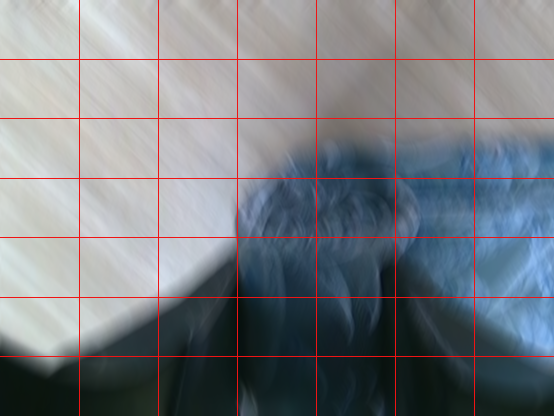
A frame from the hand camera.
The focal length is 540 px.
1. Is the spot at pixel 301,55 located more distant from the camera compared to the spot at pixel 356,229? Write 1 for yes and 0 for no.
1
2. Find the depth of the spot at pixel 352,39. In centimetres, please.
16.2 cm
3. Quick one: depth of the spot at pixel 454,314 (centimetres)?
9.8 cm
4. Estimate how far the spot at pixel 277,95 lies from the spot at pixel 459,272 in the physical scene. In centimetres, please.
8.0 cm
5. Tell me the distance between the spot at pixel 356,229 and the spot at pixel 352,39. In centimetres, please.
6.4 cm
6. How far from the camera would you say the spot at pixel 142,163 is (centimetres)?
17.7 cm
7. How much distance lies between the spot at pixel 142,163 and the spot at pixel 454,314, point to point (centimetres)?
11.4 cm
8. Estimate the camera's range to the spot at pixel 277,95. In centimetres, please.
16.8 cm
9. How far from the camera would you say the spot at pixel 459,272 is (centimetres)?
16.7 cm
